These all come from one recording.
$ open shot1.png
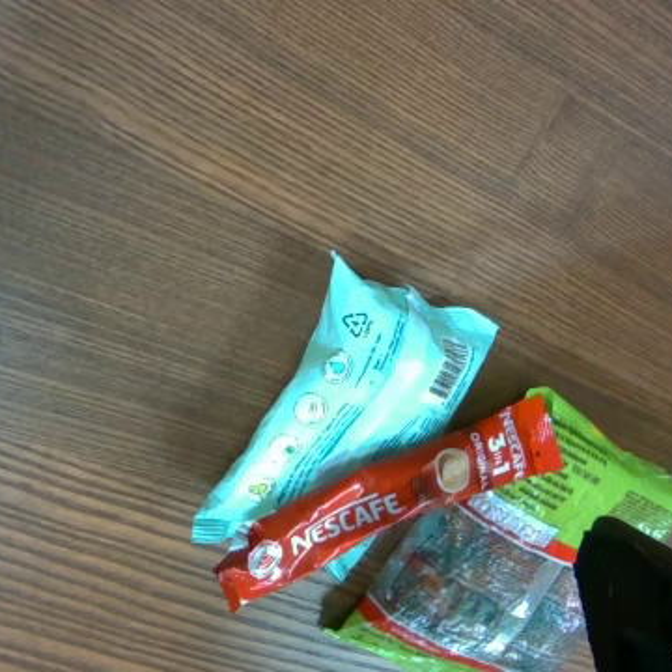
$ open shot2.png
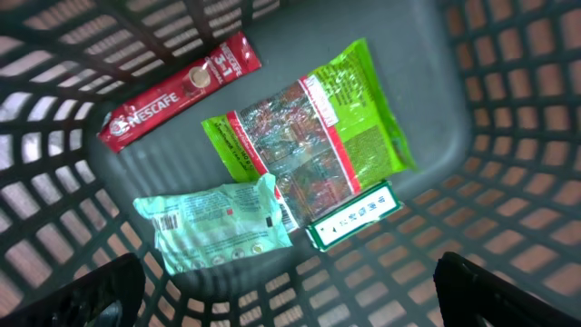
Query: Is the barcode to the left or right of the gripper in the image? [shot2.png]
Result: left
